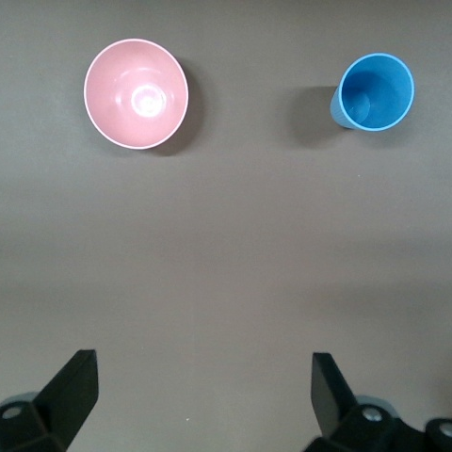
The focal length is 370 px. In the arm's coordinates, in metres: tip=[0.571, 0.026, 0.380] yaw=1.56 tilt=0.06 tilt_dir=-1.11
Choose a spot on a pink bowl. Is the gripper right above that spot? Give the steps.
Pink bowl: pixel (137, 85)
Where the gripper would land: (235, 231)
Offset right in the image ≈ -0.132 m
Offset up in the image ≈ 0.208 m
Image right, in the arm's axes = (cos(yaw), sin(yaw)) = (cos(1.56), sin(1.56)) = (0.011, 1.000)
Image up, in the arm's axes = (-sin(yaw), cos(yaw)) = (-1.000, 0.011)
Move = offset right × image right + offset up × image up = -0.132 × (0.011, 1.000) + 0.208 × (-1.000, 0.011) = (-0.209, -0.130) m
Goal = tip + move = (0.571, 0.026) + (-0.209, -0.130) = (0.362, -0.104) m
Distance to move = √((-0.209)² + (-0.130)²) = 0.246 m
Lined up (within 0.02 m)? 0.246 ≥ 0.02, so no
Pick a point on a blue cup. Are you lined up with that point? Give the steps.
Blue cup: pixel (373, 98)
Where the gripper would land: (235, 231)
Offset right in the image ≈ 0.189 m
Offset up in the image ≈ 0.182 m
Image right, in the arm's axes = (cos(yaw), sin(yaw)) = (cos(1.56), sin(1.56)) = (0.011, 1.000)
Image up, in the arm's axes = (-sin(yaw), cos(yaw)) = (-1.000, 0.011)
Move = offset right × image right + offset up × image up = 0.189 × (0.011, 1.000) + 0.182 × (-1.000, 0.011) = (-0.180, 0.191) m
Goal = tip + move = (0.571, 0.026) + (-0.180, 0.191) = (0.391, 0.217) m
Distance to move = √((-0.180)² + 0.191²) = 0.262 m
Lined up (within 0.02 m)? 0.262 ≥ 0.02, so no
